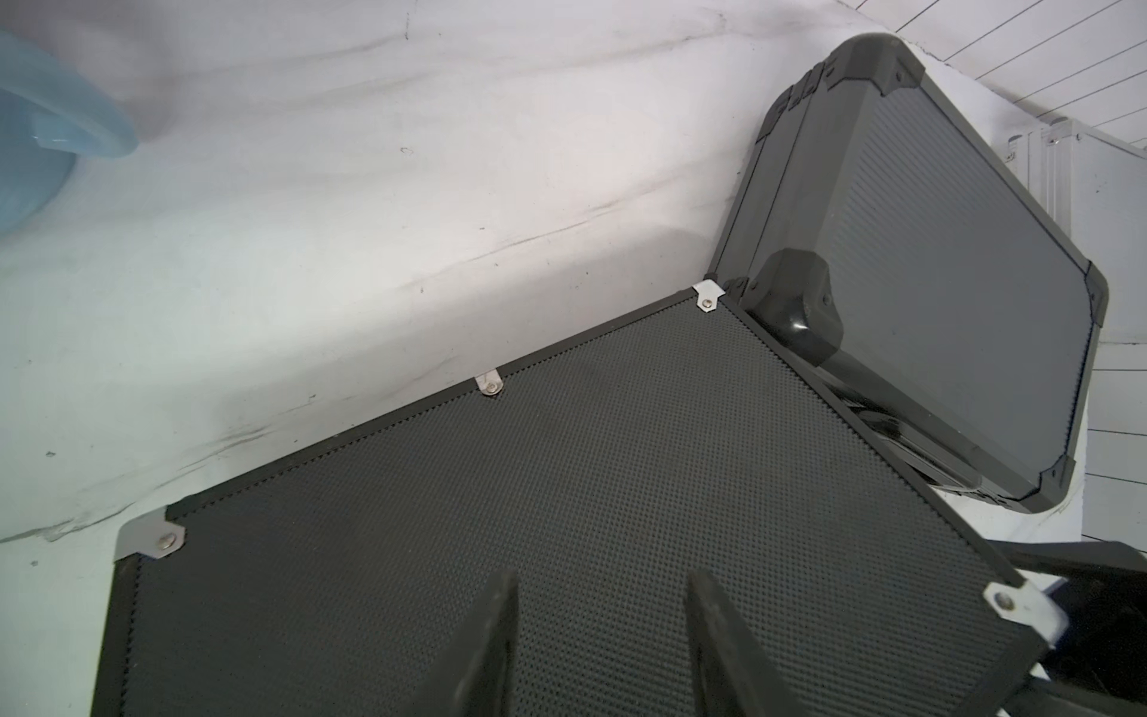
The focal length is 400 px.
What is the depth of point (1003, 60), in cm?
42.9
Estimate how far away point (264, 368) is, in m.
0.217
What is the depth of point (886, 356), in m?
0.246
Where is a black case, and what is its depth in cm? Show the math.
Location: (659, 452)
Endpoints: (176, 503), (944, 503)
Size in the image = 944 − 176 = 768 px
Physical size ≈ 31.1 cm
Depth = focal length × physical size / size in the image = 400 × 31.1 / 768 = 16.2 cm
